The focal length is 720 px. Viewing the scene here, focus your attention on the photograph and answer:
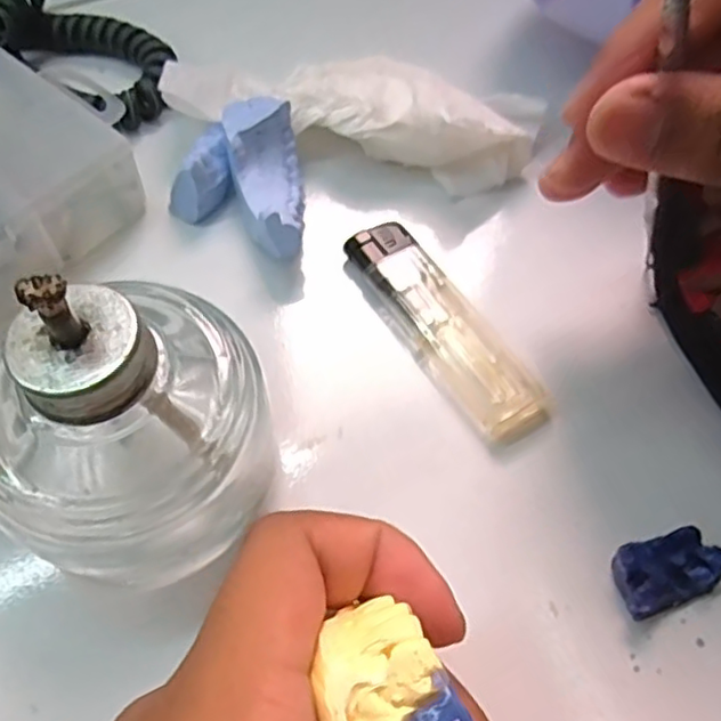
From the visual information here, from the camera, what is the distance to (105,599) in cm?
19.1

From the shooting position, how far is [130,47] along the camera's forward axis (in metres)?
0.29

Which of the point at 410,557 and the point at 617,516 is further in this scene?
the point at 617,516

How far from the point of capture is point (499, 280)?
0.897 ft

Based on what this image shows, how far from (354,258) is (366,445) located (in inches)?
2.60

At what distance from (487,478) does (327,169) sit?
12.8 cm

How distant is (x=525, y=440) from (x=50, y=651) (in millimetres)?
143

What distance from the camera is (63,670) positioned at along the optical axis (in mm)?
184

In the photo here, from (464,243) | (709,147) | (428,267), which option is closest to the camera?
(709,147)

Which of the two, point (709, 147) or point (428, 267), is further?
point (428, 267)

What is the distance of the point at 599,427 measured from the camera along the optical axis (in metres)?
0.22

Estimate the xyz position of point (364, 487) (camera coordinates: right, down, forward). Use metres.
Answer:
(0.001, 0.037, 0.210)

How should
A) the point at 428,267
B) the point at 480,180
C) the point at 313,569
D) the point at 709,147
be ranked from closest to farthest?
the point at 313,569
the point at 709,147
the point at 428,267
the point at 480,180

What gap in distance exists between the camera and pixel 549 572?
198 mm

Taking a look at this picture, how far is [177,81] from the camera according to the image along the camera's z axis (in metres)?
0.26

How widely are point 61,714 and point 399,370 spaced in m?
0.13

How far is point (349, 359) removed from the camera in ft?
0.75

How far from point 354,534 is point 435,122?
0.16 m

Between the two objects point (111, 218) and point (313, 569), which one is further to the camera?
point (111, 218)

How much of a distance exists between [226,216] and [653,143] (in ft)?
0.49

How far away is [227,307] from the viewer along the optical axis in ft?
0.77

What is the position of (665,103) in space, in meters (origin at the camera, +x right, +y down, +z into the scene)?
(0.066, -0.055, 0.155)

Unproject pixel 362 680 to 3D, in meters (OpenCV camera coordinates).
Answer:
(0.000, 0.052, 0.117)
